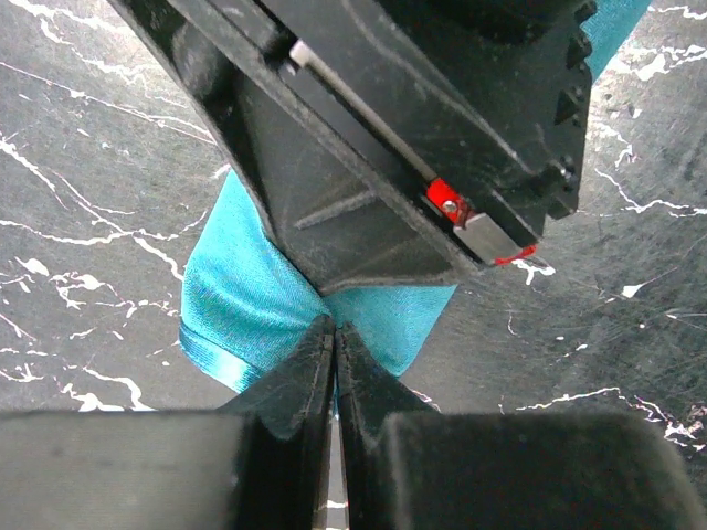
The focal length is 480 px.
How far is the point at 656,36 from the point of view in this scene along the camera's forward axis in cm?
14.0

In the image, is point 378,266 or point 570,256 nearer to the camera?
point 378,266

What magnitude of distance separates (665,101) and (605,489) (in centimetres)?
15.2

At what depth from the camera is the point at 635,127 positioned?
14.8 centimetres

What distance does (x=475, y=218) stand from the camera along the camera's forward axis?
6.9 centimetres

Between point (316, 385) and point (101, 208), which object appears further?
point (101, 208)

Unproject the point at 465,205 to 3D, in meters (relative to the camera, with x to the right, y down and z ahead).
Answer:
(0.017, -0.009, 0.074)

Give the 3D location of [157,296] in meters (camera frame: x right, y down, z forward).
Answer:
(-0.075, 0.012, 0.180)

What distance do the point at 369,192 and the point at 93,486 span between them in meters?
0.073

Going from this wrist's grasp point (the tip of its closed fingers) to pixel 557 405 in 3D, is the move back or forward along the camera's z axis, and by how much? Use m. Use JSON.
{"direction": "forward", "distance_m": 0.031}

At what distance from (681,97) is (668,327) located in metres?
0.076

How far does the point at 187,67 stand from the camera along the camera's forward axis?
0.273ft

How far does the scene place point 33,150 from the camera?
0.166 metres

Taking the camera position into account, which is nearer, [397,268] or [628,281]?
[397,268]

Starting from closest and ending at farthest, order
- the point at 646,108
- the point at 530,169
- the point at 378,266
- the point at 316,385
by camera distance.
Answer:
the point at 530,169 → the point at 316,385 → the point at 378,266 → the point at 646,108

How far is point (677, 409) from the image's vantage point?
17.7 cm

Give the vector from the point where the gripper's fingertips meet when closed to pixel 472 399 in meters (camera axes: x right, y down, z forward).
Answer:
(0.051, 0.032, 0.034)

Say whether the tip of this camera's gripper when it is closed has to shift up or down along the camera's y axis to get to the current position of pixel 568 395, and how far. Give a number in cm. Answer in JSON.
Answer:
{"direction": "down", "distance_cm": 3.0}

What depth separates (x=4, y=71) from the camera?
0.158 m

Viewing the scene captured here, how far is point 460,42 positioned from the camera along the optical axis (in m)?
0.060

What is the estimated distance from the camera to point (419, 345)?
143 millimetres

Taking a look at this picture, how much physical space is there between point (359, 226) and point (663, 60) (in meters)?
0.108

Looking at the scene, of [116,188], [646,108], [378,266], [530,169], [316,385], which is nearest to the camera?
[530,169]

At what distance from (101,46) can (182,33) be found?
0.313 feet

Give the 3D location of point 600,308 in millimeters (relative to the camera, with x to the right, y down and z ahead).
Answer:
(86, 15, 167)

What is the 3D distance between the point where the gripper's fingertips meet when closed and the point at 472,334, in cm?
5.5
